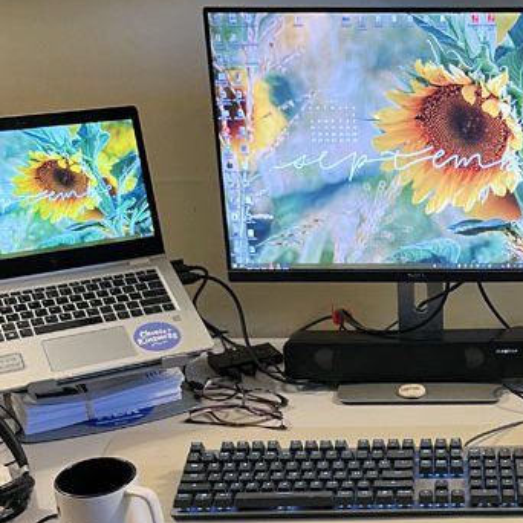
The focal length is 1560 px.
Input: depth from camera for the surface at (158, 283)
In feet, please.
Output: roughly 7 ft
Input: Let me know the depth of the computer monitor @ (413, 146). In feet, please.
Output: roughly 7 ft
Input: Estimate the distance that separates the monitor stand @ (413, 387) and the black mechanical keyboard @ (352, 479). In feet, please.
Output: roughly 1 ft
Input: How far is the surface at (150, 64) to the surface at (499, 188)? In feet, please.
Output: roughly 2 ft
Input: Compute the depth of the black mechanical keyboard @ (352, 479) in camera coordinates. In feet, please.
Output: roughly 6 ft
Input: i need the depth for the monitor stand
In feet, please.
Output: roughly 7 ft
